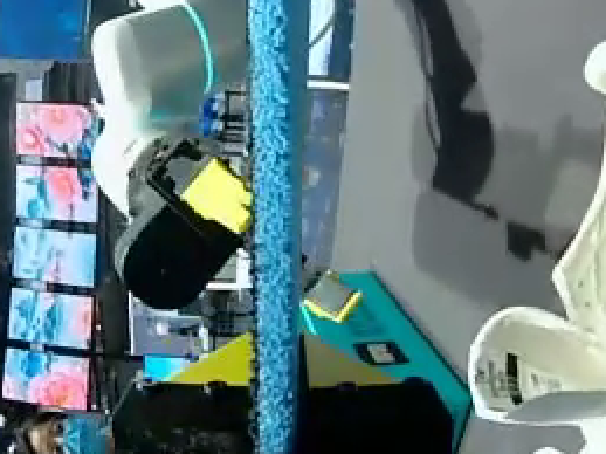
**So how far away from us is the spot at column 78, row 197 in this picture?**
589 centimeters

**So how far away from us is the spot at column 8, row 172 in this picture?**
554 centimeters

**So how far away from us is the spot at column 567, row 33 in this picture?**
34 centimeters

